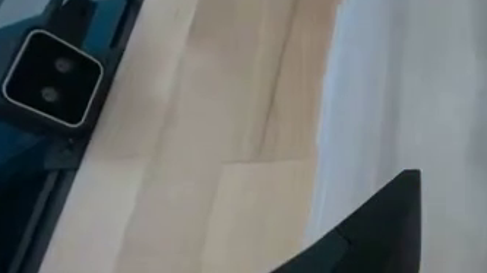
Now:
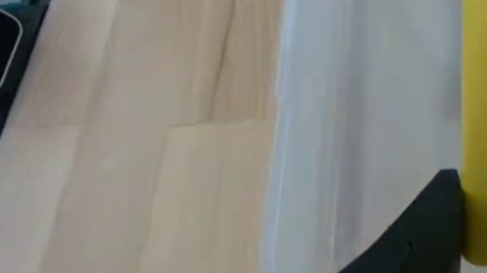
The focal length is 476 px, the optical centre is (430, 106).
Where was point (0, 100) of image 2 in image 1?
[81, 134]
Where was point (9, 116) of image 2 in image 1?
[88, 147]
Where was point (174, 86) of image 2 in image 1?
[229, 126]
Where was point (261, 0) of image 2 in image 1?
[307, 49]
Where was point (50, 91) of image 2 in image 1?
[123, 126]
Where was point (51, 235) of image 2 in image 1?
[119, 257]
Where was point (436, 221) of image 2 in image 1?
on the gripper
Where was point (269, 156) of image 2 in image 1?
[310, 195]
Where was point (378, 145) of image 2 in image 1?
hidden
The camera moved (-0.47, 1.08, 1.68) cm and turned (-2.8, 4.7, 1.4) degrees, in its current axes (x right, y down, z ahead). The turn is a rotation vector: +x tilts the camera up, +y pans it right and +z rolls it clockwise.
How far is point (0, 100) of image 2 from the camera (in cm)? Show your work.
In image 1: (81, 134)
Lens distortion: too large to triangulate
Depth ≈ 23.1 cm
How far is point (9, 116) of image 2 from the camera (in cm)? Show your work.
In image 1: (88, 147)
Lens distortion: too large to triangulate
Depth ≈ 23.3 cm
